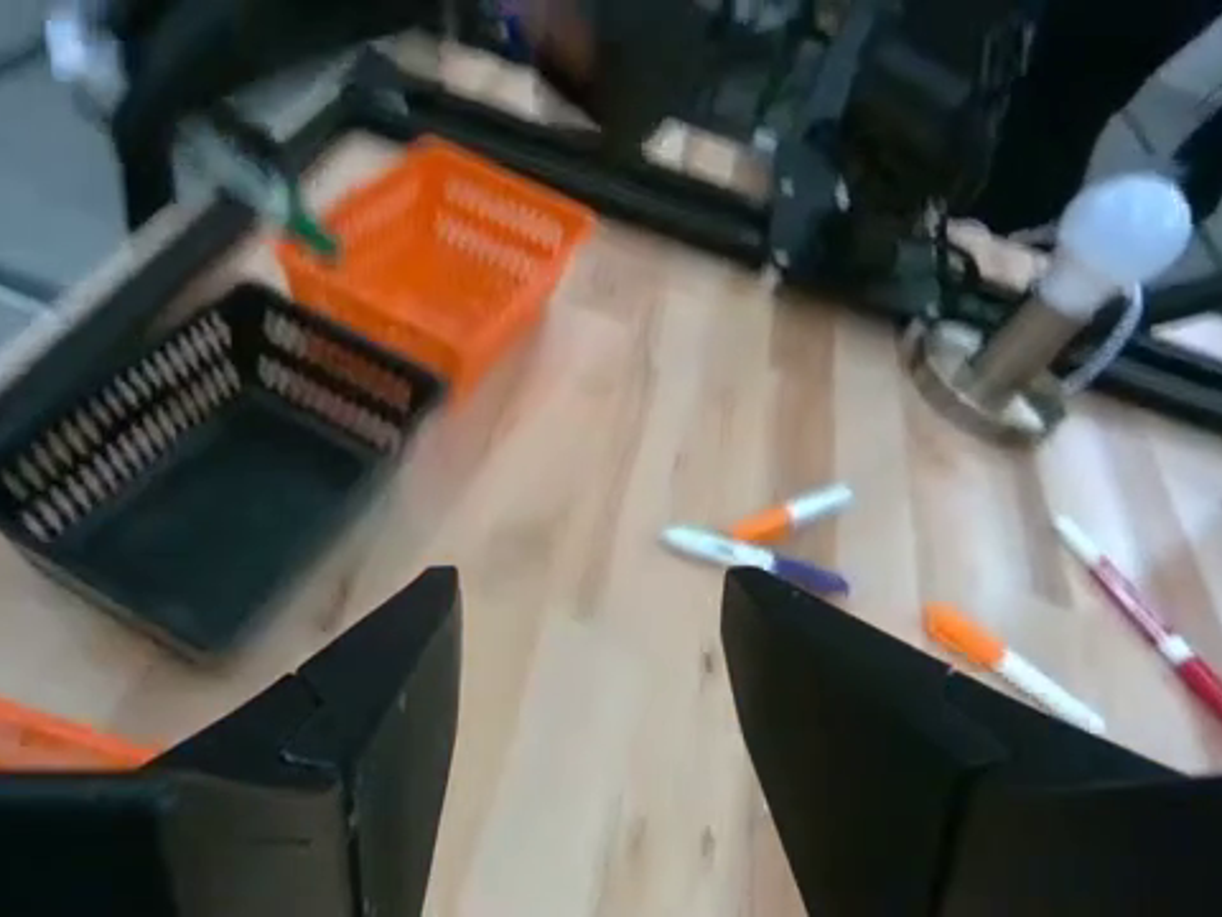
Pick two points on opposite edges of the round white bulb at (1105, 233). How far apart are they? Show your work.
Real size ~ 5.7 cm
Opposite edges: (1083, 193), (1135, 286)
Apparent size = sqrt((1135 - 1083)**2 + (286 - 193)**2) = 107 px
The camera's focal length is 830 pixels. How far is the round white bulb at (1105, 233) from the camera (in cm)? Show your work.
Distance = focal length * real size / apparent size = 830 * 5.7 / 107 = 44.2 cm
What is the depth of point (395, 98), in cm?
58.6
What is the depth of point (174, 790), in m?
0.035
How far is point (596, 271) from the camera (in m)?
0.527
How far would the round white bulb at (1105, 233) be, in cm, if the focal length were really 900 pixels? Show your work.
Distance = focal length * real size / apparent size = 900 * 5.7 / 107 = 47.9 cm
